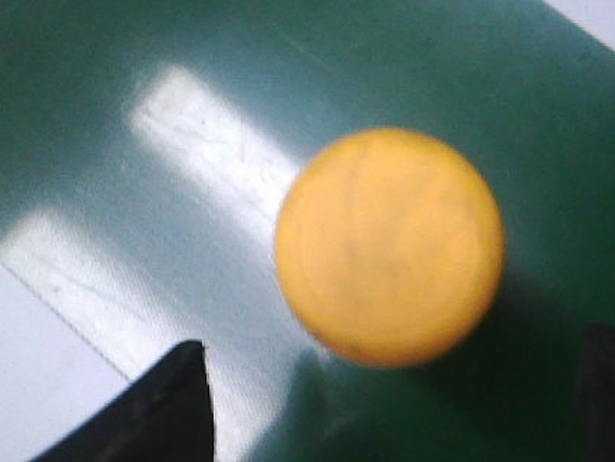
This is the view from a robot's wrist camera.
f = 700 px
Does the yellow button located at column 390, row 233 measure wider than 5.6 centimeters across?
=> Nope
